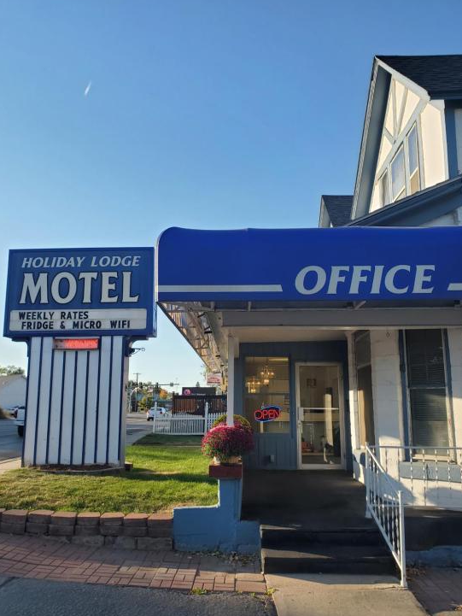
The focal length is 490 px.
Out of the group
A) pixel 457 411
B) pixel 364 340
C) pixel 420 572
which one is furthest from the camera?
pixel 364 340

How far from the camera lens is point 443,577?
19.1ft

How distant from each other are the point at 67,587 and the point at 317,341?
23.1ft

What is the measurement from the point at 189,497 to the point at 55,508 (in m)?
1.92

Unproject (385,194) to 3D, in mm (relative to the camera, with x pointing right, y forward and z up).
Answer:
(3640, 11546, 2674)

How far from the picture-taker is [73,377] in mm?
10683

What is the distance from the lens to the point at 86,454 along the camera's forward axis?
10367 millimetres

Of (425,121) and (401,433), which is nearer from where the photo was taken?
(401,433)

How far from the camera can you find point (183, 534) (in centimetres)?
636

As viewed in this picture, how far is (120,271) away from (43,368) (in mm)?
2724

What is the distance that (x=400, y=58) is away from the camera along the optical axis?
35.0ft

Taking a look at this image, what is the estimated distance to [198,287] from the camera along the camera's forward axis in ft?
20.7

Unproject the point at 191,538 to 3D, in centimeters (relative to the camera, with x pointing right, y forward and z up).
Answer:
(-51, 637, -299)

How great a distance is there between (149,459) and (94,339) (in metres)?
3.92

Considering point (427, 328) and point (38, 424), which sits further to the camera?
point (38, 424)

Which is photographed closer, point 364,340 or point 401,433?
point 401,433

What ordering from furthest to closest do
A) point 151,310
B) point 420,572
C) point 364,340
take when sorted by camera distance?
point 151,310 → point 364,340 → point 420,572

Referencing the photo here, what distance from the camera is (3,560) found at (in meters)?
5.63

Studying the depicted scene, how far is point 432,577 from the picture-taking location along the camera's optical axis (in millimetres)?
5760

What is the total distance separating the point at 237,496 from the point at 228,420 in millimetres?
1115

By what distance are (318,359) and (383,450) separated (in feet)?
10.2

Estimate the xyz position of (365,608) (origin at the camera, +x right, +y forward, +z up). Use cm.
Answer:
(129, 474, -289)

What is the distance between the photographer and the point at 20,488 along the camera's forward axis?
26.5ft
